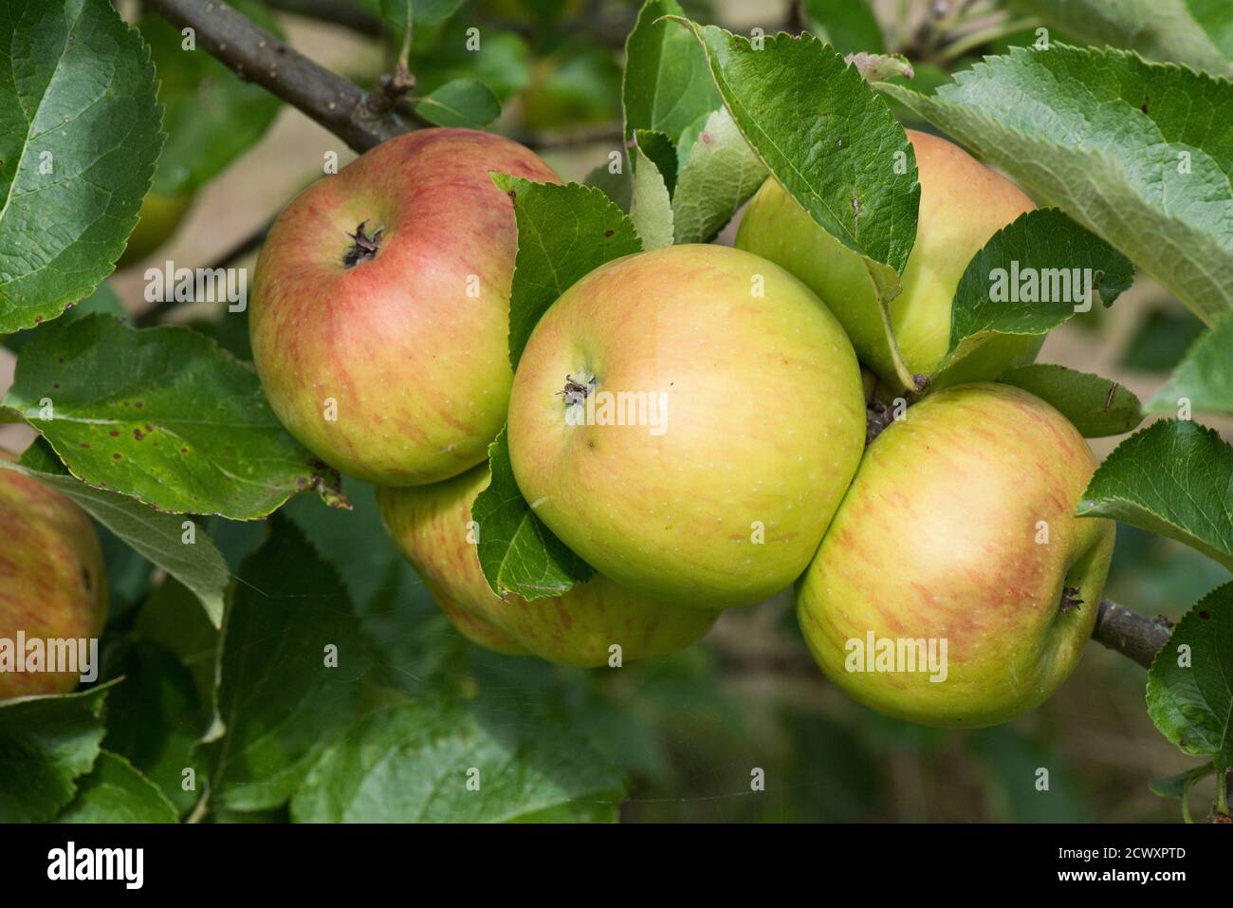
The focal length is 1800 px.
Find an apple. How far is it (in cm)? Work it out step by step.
Pixel: (687, 423)
Endpoints: (623, 258), (759, 601)
Size in pixels = √((759 - 623)² + (601 - 258)²) = 369 px
Physical size ≈ 7.7 cm
Distance = focal length · physical size / size in pixels = 1800 · 7.7 / 369 = 37.6 cm
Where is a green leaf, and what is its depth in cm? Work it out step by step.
Pixel: (826, 151)
Endpoints: (715, 27), (912, 385)
Size in pixels = √((912 - 715)² + (385 - 27)²) = 409 px
Physical size ≈ 8.6 cm
Distance = focal length · physical size / size in pixels = 1800 · 8.6 / 409 = 37.8 cm
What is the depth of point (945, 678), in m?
0.38
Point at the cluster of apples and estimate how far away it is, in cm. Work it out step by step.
Pixel: (687, 424)
Endpoints: (255, 276), (1106, 566)
Size in pixels = √((1106 - 255)² + (566 - 276)²) = 899 px
Physical size ≈ 19.3 cm
Distance = focal length · physical size / size in pixels = 1800 · 19.3 / 899 = 38.6 cm
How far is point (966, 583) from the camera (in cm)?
37.4
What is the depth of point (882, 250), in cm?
38.1
